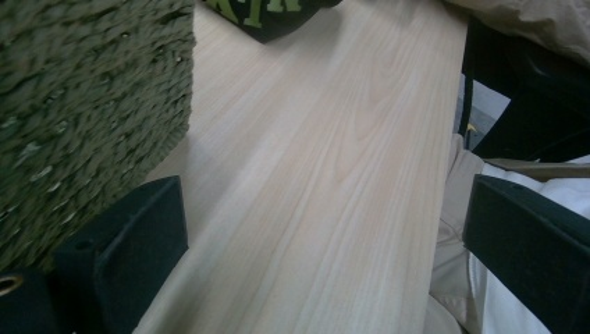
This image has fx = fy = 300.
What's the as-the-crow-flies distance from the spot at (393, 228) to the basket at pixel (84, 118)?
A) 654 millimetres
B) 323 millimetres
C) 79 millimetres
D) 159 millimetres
D)
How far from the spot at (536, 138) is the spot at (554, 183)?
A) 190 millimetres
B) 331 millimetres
A)
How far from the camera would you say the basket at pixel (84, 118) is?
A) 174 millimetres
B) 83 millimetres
B)
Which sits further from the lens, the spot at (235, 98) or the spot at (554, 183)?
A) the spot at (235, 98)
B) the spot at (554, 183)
B)
